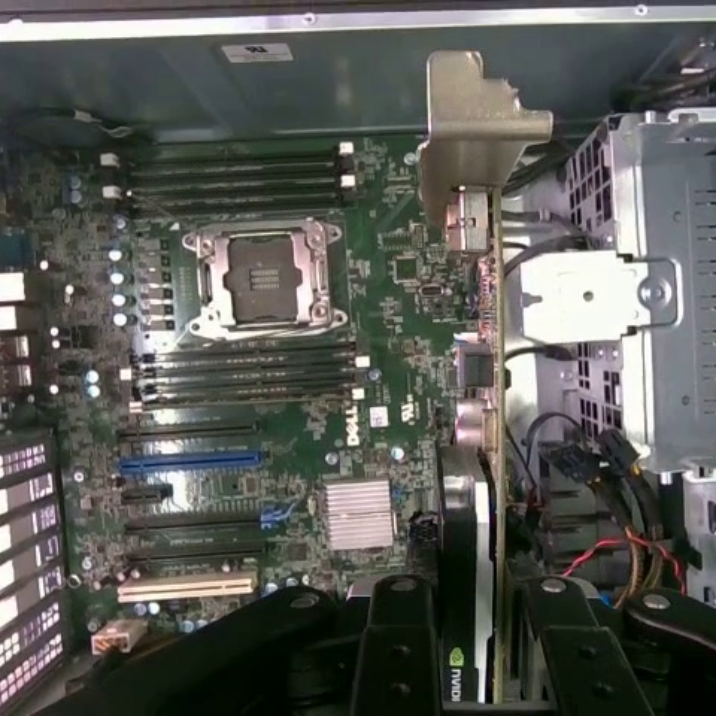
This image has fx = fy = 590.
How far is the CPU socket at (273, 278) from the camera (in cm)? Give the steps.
Real size ≈ 8.2 cm
Edges: (198, 284), (326, 275)
Apparent size = √((326 - 198)² + (284 - 275)²) = 128 px
Distance from the camera = focal length × real size / apparent size = 590 × 8.2 / 128 = 37.8 cm
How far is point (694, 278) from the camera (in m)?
0.32
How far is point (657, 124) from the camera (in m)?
0.26
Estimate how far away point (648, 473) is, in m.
0.32
